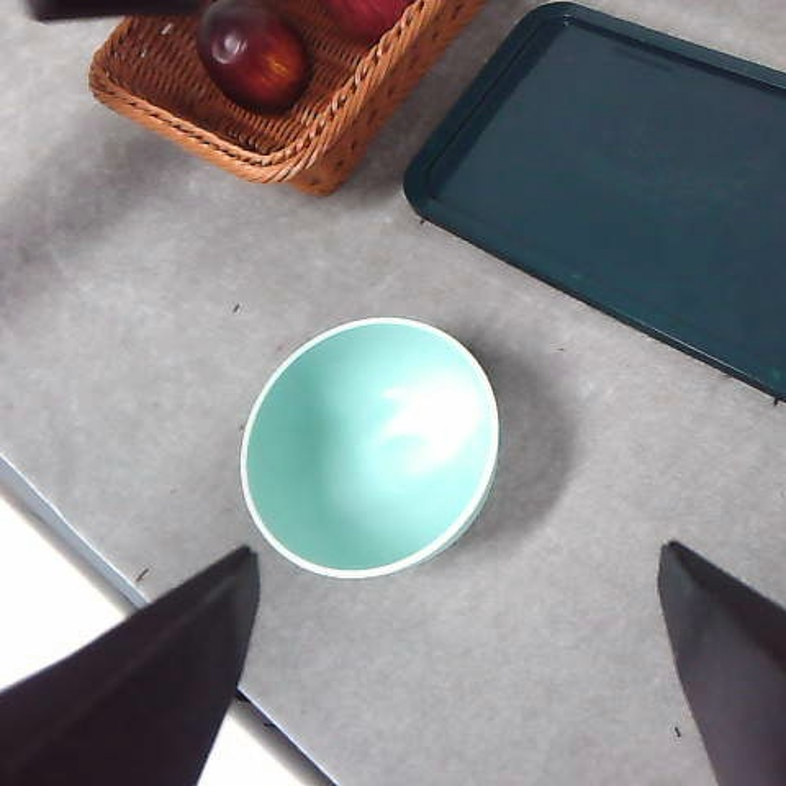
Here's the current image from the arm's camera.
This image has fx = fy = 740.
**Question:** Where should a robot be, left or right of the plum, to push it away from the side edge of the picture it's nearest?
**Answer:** Left.

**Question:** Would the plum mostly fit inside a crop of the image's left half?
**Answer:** Yes.

